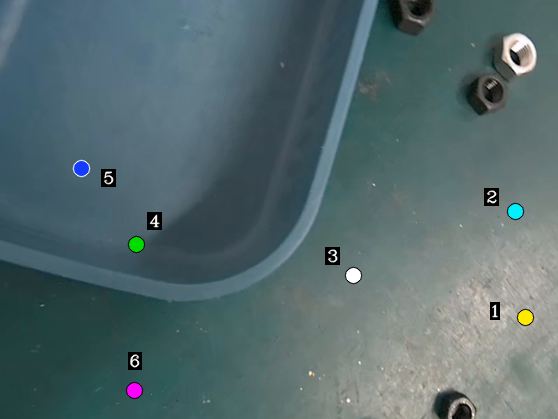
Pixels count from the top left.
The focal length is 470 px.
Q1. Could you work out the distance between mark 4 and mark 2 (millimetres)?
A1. About 209 mm

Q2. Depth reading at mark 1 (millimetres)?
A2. About 256 mm

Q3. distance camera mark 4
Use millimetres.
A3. About 244 mm

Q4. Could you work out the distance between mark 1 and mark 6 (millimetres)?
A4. About 212 mm

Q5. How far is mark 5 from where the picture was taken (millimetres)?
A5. About 247 mm

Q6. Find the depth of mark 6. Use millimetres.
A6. About 237 mm

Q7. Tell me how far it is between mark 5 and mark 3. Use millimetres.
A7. About 136 mm

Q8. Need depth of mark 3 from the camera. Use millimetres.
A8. About 251 mm

